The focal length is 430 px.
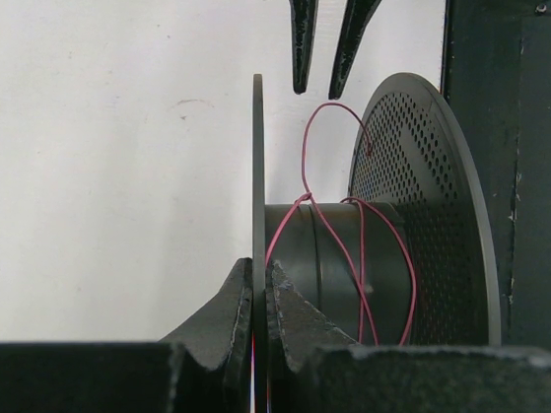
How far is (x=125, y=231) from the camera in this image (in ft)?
1.260

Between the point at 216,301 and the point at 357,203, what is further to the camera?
the point at 357,203

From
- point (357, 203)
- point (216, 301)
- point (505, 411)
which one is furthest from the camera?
point (357, 203)

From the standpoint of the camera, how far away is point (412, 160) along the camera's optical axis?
0.537 ft

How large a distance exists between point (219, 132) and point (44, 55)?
195mm

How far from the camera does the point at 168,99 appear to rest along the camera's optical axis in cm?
40.3

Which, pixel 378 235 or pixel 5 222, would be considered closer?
pixel 378 235

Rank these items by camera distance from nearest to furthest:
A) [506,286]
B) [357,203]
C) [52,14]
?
[357,203] < [506,286] < [52,14]

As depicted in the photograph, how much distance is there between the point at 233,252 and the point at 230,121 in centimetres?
12.0

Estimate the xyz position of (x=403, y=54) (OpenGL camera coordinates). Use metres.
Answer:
(0.117, 0.138, -0.395)

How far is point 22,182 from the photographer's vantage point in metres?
0.399

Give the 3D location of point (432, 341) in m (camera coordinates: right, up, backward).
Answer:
(0.054, -0.046, -0.146)

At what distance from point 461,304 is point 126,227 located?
32.2cm

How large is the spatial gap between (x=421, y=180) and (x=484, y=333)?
2.37 inches

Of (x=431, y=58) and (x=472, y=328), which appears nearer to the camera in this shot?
(x=472, y=328)

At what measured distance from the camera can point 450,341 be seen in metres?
0.132

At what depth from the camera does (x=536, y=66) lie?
38.5cm

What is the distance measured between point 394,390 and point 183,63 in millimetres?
416

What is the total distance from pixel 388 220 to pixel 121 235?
0.280 metres

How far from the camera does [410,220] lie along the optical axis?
0.541 ft

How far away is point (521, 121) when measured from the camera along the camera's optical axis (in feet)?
1.239

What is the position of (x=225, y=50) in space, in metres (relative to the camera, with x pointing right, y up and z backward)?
(-0.048, 0.147, -0.407)

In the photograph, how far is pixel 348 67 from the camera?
0.166m
